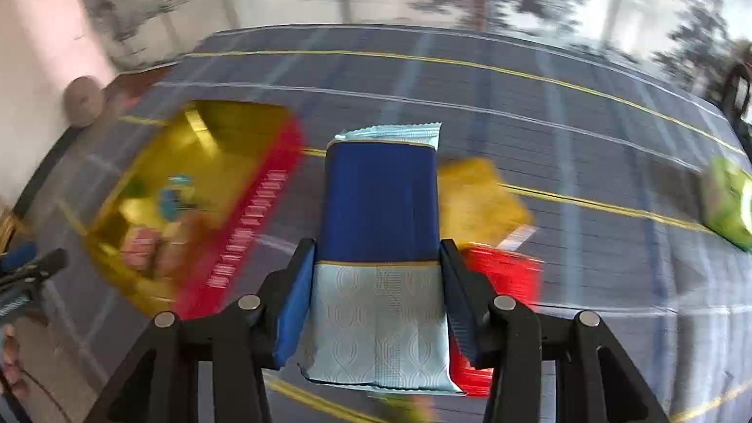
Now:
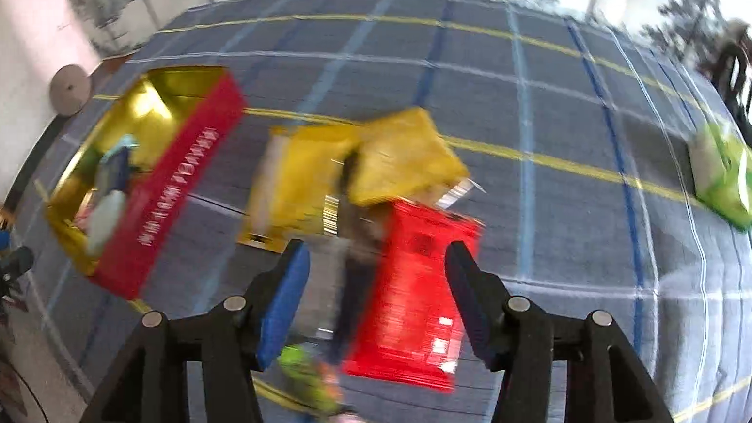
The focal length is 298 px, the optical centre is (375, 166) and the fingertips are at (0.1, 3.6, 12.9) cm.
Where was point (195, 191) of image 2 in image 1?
[264, 233]
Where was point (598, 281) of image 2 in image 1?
[628, 303]
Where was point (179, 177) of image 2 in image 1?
[252, 220]
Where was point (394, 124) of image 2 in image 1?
[461, 174]
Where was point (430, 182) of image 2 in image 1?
[500, 229]
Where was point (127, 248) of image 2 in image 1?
[200, 292]
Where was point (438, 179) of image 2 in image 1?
[506, 225]
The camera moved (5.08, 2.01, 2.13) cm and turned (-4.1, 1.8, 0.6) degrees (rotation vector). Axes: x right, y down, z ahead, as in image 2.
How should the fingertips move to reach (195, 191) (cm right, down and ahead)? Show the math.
Same point in image 1: (264, 233)
Lens distortion: too large to triangulate
Depth ≈ 23.0 cm
Right of the camera ≈ -16.1 cm
Down from the camera ≈ 2.3 cm
Offset = (right, down, depth) − fingertips = (-16.1, 2.3, 23.0) − (0.1, 3.6, 12.9) = (-16.2, -1.3, 10.1) cm
If I closed now, would that point be between the fingertips? no
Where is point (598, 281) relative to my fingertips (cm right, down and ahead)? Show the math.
Same point in image 1: (628, 303)
Lens distortion: too large to triangulate
Depth ≈ 15.6 cm
Right of the camera ≈ 15.8 cm
Down from the camera ≈ 8.2 cm
Offset = (right, down, depth) − fingertips = (15.8, 8.2, 15.6) − (0.1, 3.6, 12.9) = (15.7, 4.6, 2.7) cm
If I closed now, would that point be between the fingertips? no
